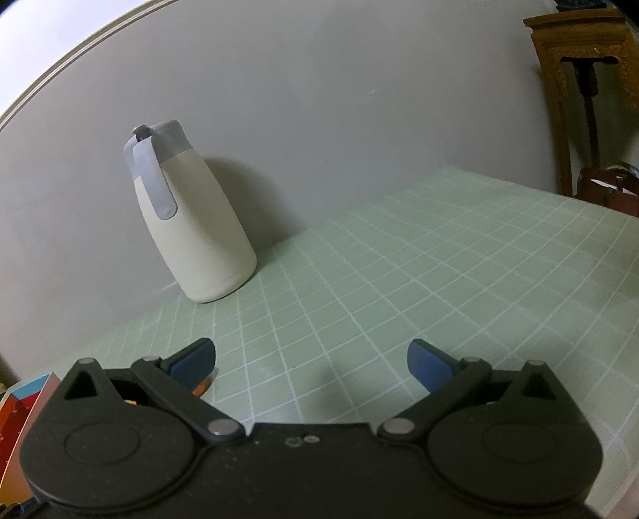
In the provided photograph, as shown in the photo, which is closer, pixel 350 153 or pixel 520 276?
pixel 520 276

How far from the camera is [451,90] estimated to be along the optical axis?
502mm

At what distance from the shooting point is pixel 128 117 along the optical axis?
397 mm

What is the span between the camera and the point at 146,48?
35.3 cm

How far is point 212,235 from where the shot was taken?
383mm

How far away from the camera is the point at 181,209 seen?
1.152 feet

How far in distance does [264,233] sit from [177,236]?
0.628 ft

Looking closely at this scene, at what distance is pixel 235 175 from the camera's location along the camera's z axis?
1.583 feet

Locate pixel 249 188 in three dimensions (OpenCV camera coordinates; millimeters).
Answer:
(-110, -145, 496)

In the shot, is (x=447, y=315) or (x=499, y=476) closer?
(x=499, y=476)

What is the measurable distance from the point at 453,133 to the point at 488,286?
1.508 ft

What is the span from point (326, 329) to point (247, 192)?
12.62 inches

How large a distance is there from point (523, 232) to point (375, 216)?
9.55 inches

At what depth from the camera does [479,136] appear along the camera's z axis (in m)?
0.553

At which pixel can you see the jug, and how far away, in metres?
(192, 227), 0.364 metres

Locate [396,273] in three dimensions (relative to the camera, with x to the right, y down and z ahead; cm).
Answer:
(8.9, 0.2, 30.7)

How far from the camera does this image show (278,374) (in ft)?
0.795

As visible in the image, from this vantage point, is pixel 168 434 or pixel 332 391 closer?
pixel 168 434
